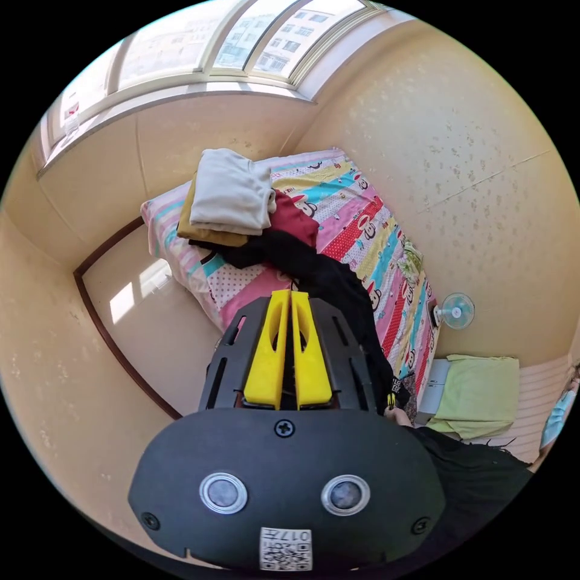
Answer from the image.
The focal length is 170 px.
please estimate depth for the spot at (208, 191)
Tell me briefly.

Depth: 39.1 cm.

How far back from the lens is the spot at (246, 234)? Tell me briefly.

The camera is 50.5 cm from the spot at (246, 234).

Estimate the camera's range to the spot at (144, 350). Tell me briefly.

Around 82.8 cm.

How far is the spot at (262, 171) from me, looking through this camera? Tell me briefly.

It's roughly 49.2 cm from the lens.

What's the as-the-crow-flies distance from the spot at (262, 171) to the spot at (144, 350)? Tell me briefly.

Approximately 122.6 cm.

